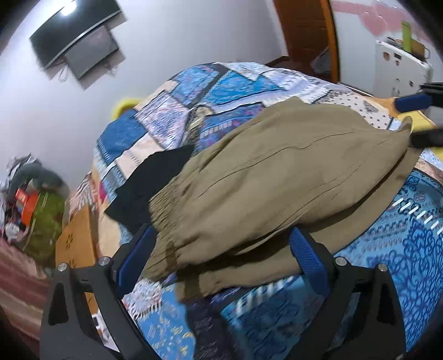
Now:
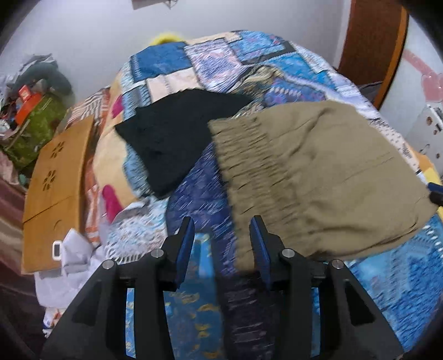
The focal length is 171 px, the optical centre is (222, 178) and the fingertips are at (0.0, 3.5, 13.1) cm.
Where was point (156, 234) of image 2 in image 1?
[155, 290]
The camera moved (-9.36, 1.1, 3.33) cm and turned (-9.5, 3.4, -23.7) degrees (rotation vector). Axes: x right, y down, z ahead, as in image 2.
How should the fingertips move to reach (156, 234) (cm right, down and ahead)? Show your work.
Same point in image 1: (155, 290)
Lens distortion: too large to triangulate
Estimated depth ~ 20.1 cm
Right of the camera ~ -8.6 cm
Down from the camera ~ 7.2 cm
Offset = (right, down, depth) - fingertips = (-8.6, 7.2, 20.1) - (0.0, 3.5, 13.1) = (-8.6, 3.7, 7.0) cm
Is that point where the fingertips would close? no
